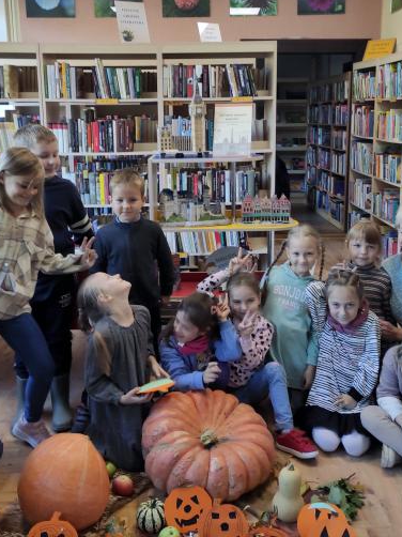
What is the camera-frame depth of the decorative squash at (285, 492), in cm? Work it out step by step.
Edges: (296, 465), (282, 522)
Physical size across the line of sight ≈ 20.2 cm
Size in pixels = sqrt((296 - 282)^2 + (522 - 465)^2) = 59 px
Focal length ≈ 570 px
Depth = focal length * physical size / size in pixels = 570 * 20.2 / 59 = 195.2 cm
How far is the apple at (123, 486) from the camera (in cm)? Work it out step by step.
Edges: (111, 485), (134, 485)
Physical size across the line of sight ≈ 8.6 cm
Size in pixels = 134 - 111 = 23 px
Depth = focal length * physical size / size in pixels = 570 * 8.6 / 23 = 213.1 cm
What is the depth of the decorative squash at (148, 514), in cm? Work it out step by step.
Edges: (150, 498), (150, 535)
Physical size across the line of sight ≈ 12.6 cm
Size in pixels = 535 - 498 = 37 px
Depth = focal length * physical size / size in pixels = 570 * 12.6 / 37 = 194.1 cm
